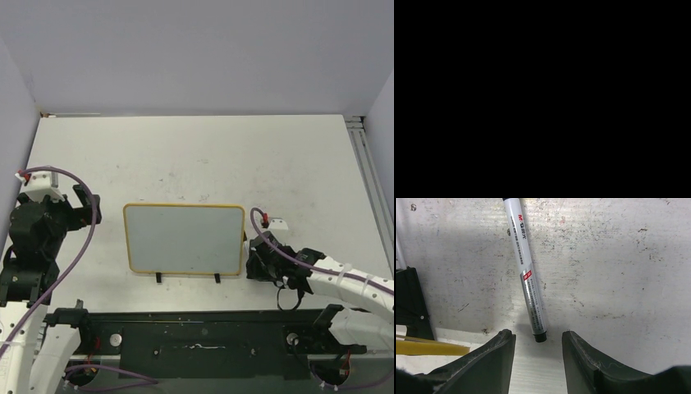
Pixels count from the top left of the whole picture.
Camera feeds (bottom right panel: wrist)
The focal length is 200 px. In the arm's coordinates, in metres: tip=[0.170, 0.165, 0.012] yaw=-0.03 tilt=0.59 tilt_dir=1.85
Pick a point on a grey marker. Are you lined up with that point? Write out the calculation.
Grey marker: pixel (529, 276)
Where the gripper would land: (538, 332)
Offset right in the picture: about -0.006 m
Offset up in the picture: about 0.041 m
Picture right, in the arm's axes = (cos(yaw), sin(yaw)) = (cos(-0.03), sin(-0.03)) = (1.000, -0.030)
Picture up, in the arm's axes = (-sin(yaw), cos(yaw)) = (0.030, 1.000)
Move = offset right * picture right + offset up * picture up = -0.006 * (1.000, -0.030) + 0.041 * (0.030, 1.000) = (-0.005, 0.041) m
Target = tip + move = (0.170, 0.165) + (-0.005, 0.041) = (0.165, 0.206) m
Distance to move = sqrt((-0.005)^2 + 0.041^2) = 0.041 m
Lined up (within 0.02 m)? 0.041 >= 0.02, so no
